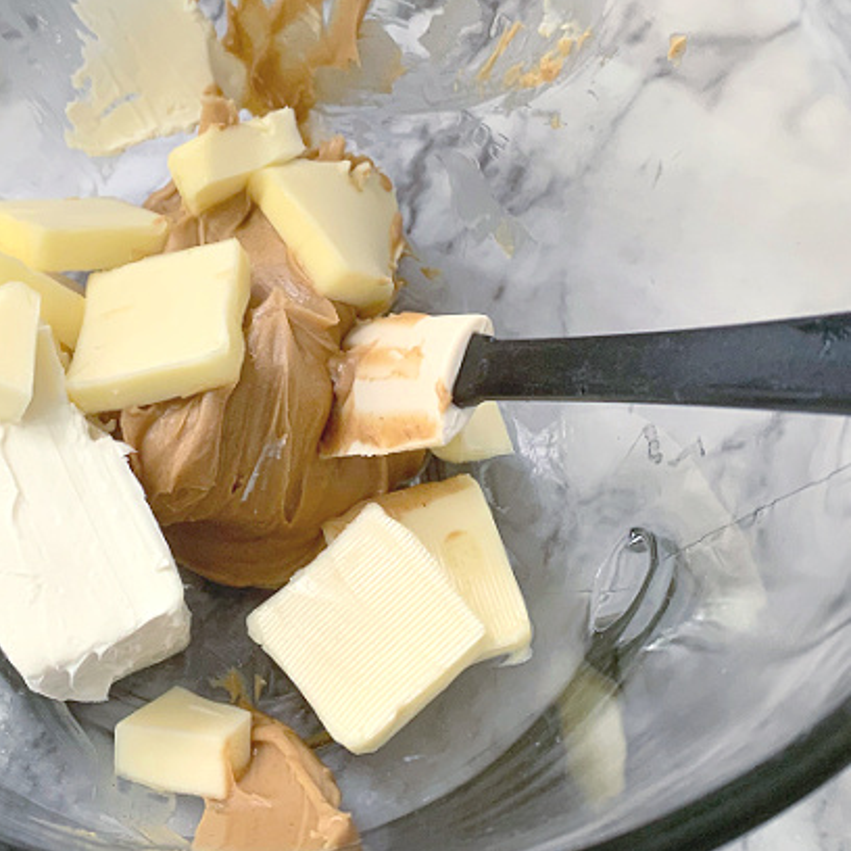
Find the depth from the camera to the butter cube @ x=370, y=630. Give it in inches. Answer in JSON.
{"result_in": 15.8}
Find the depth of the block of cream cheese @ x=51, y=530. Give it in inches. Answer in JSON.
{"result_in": 15.9}
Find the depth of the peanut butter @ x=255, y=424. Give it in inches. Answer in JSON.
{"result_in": 16.8}
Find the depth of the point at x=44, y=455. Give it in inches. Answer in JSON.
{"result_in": 16.2}
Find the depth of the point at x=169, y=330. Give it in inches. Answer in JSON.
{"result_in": 16.6}
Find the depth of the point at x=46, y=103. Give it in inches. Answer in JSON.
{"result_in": 18.6}
